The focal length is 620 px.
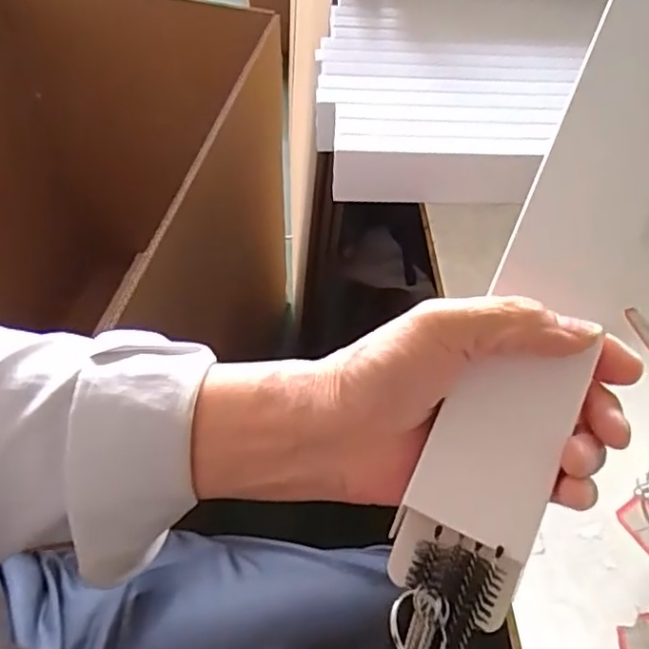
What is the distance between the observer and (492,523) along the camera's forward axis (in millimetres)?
244

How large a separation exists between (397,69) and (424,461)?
0.353m

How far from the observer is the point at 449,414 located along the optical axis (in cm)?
25.8

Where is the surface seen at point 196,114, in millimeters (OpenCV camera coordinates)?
(-216, -355, 1030)

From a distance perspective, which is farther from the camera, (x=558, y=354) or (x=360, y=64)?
(x=360, y=64)

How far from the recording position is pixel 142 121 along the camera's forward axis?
1066 millimetres

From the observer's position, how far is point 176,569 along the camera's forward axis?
1.494 feet

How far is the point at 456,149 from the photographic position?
436 mm

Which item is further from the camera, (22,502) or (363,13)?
(363,13)

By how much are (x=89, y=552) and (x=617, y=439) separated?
24.0 centimetres

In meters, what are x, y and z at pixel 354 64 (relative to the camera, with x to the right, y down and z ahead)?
(0.025, -0.216, 0.495)

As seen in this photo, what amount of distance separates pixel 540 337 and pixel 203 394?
0.487ft

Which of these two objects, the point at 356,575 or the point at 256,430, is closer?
the point at 256,430

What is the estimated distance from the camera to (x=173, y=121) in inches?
41.58

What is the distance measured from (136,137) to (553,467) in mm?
1030

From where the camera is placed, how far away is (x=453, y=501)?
0.250m

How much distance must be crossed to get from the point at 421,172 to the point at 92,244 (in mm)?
1003

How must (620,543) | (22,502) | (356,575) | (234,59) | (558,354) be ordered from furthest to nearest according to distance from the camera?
(234,59), (356,575), (620,543), (22,502), (558,354)

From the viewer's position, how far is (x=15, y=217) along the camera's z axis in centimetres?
125.3

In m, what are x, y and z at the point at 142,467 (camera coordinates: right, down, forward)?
(-0.081, 0.063, 0.289)

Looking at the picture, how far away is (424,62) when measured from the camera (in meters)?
0.496

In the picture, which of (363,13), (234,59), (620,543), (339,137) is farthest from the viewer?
(234,59)

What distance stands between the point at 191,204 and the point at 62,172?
0.314m
